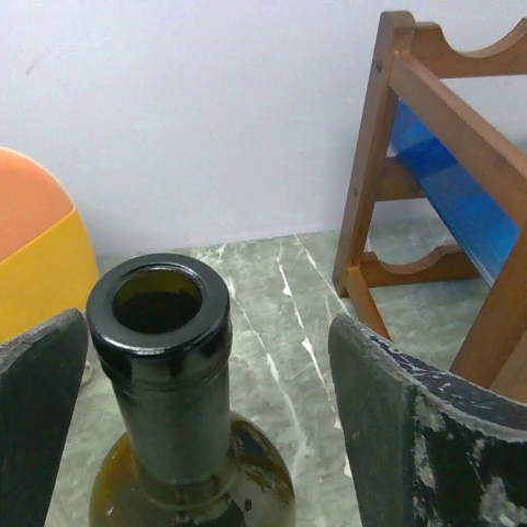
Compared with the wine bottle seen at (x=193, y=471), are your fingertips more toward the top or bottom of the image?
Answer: top
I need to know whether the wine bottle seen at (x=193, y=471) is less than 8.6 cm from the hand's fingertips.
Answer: yes
